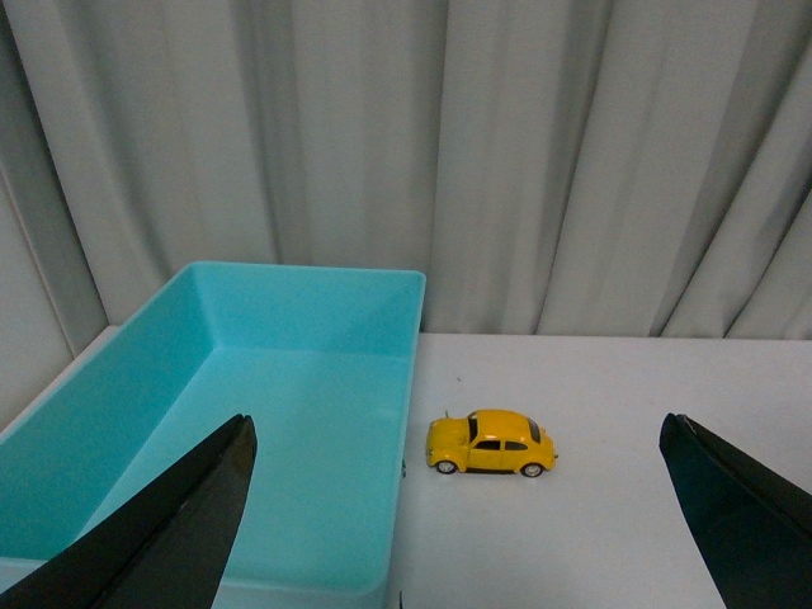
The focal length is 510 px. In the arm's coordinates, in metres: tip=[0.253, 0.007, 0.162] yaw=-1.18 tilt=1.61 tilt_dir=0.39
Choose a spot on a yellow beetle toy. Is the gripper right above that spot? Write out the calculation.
Yellow beetle toy: pixel (492, 443)
Where the gripper would land: below the picture
Gap right in the picture ≈ 0.066 m
Gap up in the picture ≈ 0.225 m
Picture right, in the arm's axes = (cos(yaw), sin(yaw)) = (cos(-1.18), sin(-1.18)) = (0.381, -0.925)
Picture up, in the arm's axes = (-sin(yaw), cos(yaw)) = (0.925, 0.381)
Move = gap right × picture right + gap up × picture up = 0.066 × (0.381, -0.925) + 0.225 × (0.925, 0.381) = (0.233, 0.025) m
Goal = tip + move = (0.253, 0.007) + (0.233, 0.025) = (0.486, 0.032) m
Length of the move = √(0.233² + 0.025²) = 0.234 m
Lined up (within 0.02 m)? 0.234 ≥ 0.02, so no
